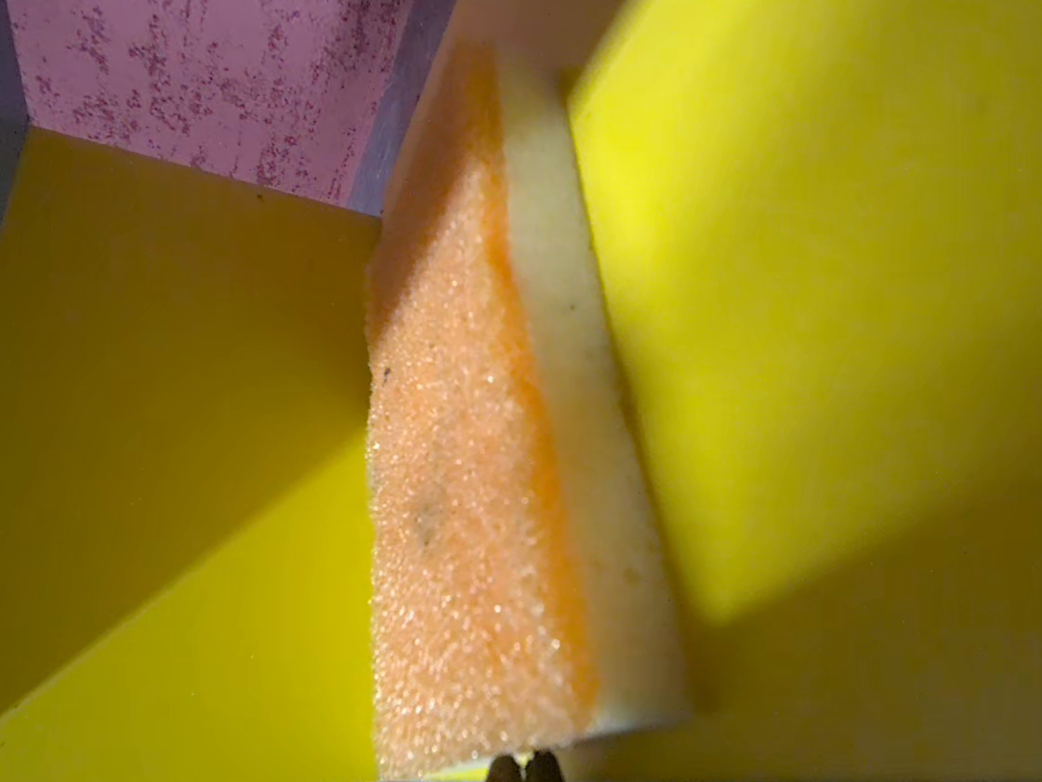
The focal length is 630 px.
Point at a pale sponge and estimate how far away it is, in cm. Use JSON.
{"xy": [523, 607], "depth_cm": 8.1}
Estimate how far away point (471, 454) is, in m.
0.098
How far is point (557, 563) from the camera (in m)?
0.079
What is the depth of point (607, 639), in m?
0.076
